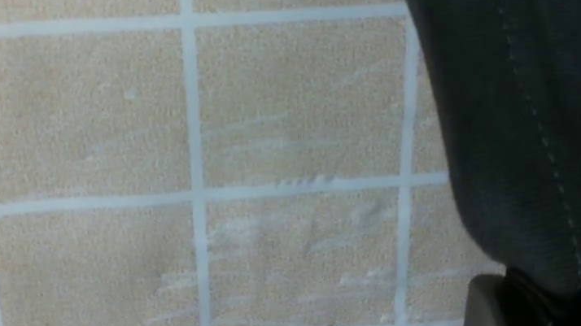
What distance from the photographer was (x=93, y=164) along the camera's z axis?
0.16 m

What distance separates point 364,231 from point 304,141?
2.7 cm

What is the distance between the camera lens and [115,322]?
17.3cm

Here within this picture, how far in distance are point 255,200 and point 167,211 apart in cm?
2.0

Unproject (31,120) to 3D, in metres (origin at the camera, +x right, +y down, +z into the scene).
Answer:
(-0.054, -0.009, 0.152)

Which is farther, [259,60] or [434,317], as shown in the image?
[434,317]

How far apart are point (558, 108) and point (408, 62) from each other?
0.03 m

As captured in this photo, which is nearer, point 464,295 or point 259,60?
point 259,60

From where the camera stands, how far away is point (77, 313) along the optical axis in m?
0.17

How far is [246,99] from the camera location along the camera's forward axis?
0.519 ft

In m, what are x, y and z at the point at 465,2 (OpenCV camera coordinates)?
(0.035, -0.032, 0.147)

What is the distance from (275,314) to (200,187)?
3.9 cm

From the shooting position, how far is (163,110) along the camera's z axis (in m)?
0.16

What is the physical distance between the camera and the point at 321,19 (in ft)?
0.51

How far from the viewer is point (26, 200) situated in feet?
0.52

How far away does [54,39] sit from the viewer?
0.15 metres

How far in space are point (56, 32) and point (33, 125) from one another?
0.068 ft

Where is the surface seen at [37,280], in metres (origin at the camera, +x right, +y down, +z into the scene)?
(-0.058, 0.027, 0.166)

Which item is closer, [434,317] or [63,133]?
[63,133]

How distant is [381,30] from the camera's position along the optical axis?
15.7 cm

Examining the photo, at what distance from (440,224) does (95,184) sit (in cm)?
8.1
